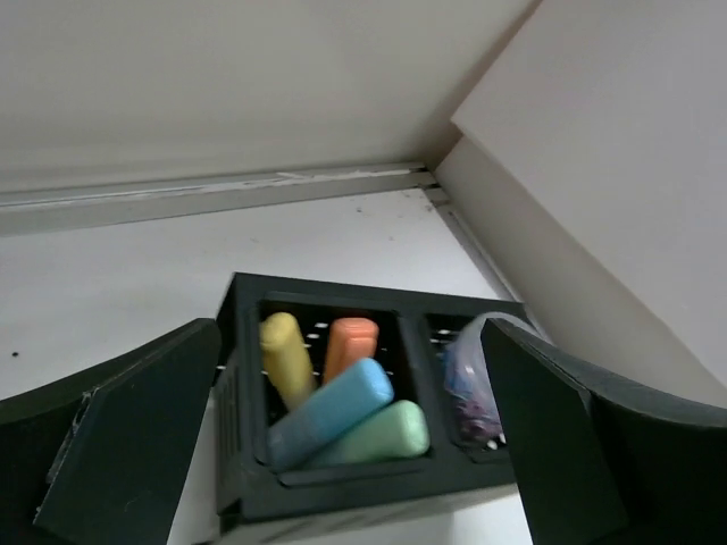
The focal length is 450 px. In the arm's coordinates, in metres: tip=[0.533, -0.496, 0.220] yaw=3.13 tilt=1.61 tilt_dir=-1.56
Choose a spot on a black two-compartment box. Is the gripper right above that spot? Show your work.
Black two-compartment box: pixel (417, 323)
Where the gripper would land: (225, 482)
Gap right in the image ≈ 0.062 m
Gap up in the image ≈ 0.055 m
Image right, in the arm's axes = (cos(yaw), sin(yaw)) = (cos(3.13), sin(3.13)) = (-1.000, 0.012)
Image up, in the arm's axes = (-sin(yaw), cos(yaw)) = (-0.012, -1.000)
Move = gap right × image right + gap up × image up = 0.062 × (-1.000, 0.012) + 0.055 × (-0.012, -1.000) = (-0.063, -0.054) m
Target = tip + move = (0.533, -0.496) + (-0.063, -0.054) = (0.470, -0.550) m
Length of the move = √((-0.063)² + (-0.054)²) = 0.083 m
Lined up (within 0.02 m)? 0.083 ≥ 0.02, so no
